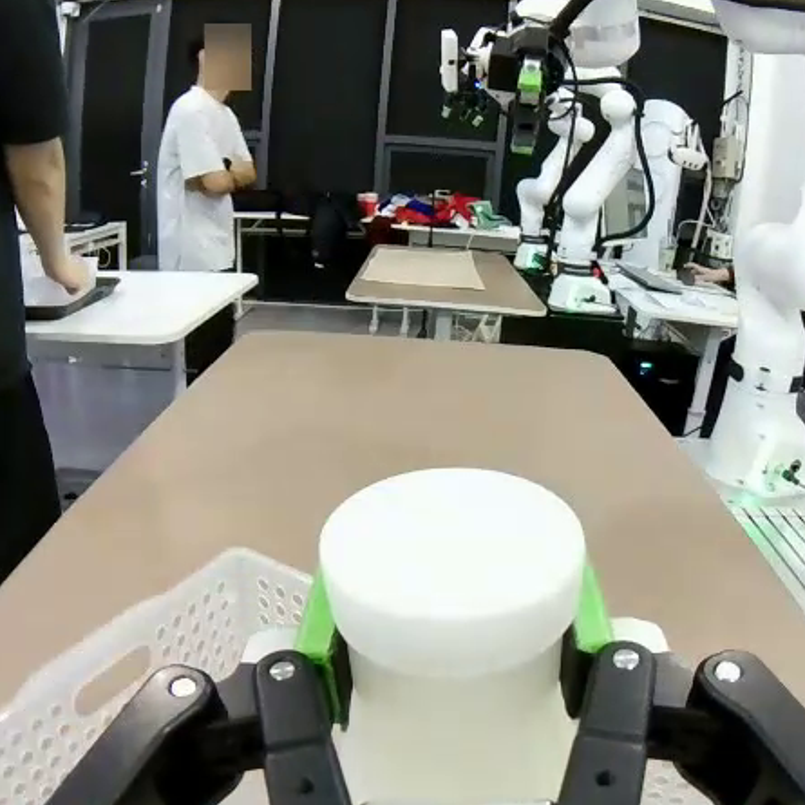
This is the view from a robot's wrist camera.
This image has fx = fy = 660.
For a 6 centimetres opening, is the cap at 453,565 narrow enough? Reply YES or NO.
YES
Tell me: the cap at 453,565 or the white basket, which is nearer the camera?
the cap
